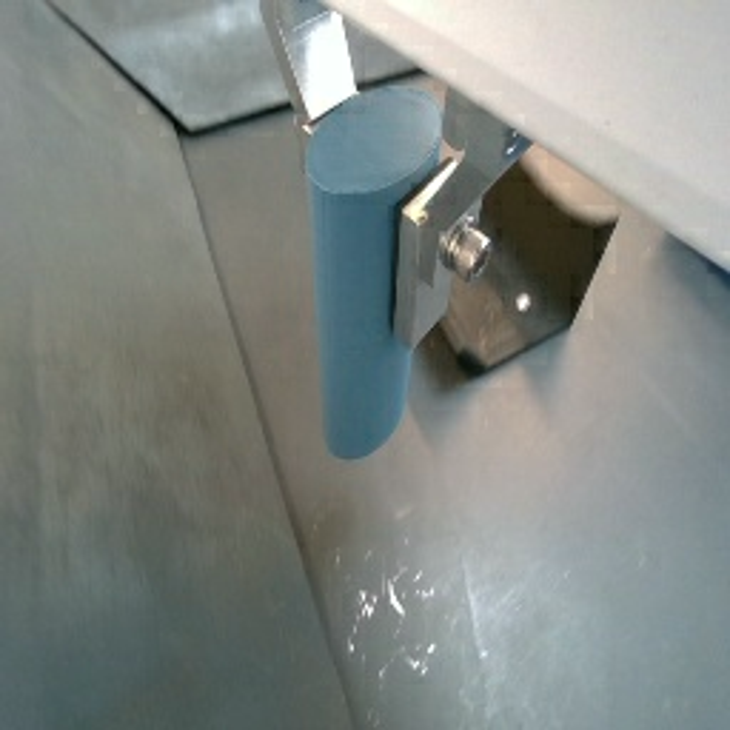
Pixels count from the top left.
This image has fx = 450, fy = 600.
The surface at column 326, row 178 is at a depth of 10.9 centimeters.
The surface at column 708, row 263 is at a depth of 35.3 centimeters.
The surface at column 412, row 537 is at a depth of 25.1 centimeters.
The surface at column 645, row 394 is at a depth of 29.5 centimeters.
The surface at column 75, row 49 is at a depth of 37.2 centimeters.
The surface at column 409, row 406 is at a depth of 29.0 centimeters.
The surface at column 645, row 394 and the surface at column 326, row 178 sit about 27.8 centimeters from each other.
